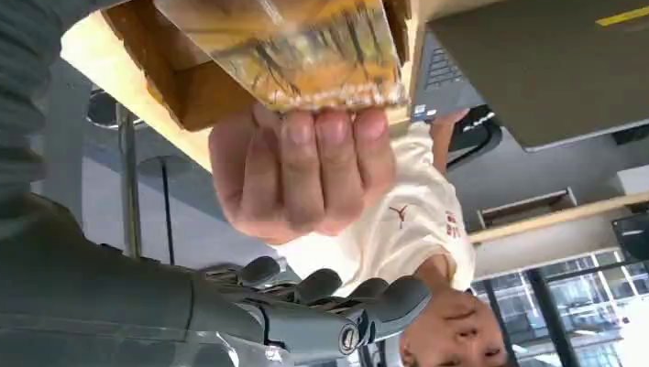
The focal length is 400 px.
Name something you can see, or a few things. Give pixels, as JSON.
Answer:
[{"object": "box", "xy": [168, 74]}, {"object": "card", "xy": [305, 37]}]

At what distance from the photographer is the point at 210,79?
34.1 cm

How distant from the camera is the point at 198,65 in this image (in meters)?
0.349

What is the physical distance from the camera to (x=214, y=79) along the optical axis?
0.340 meters

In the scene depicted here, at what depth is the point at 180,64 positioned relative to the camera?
344 millimetres

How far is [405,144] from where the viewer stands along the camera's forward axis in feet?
2.653

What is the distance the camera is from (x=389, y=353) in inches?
69.72

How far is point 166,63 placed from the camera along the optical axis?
0.334m
